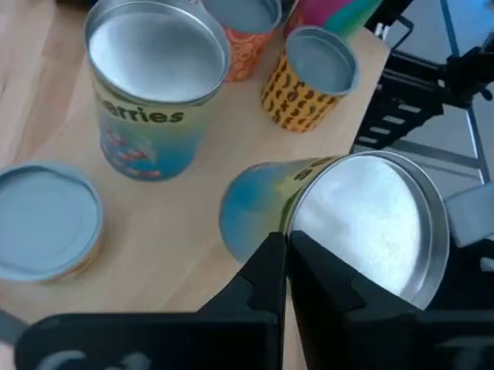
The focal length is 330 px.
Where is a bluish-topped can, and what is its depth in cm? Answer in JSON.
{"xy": [156, 46], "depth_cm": 14.9}
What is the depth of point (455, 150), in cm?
181.7
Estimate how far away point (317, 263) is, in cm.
8.1
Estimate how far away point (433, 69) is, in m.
0.570
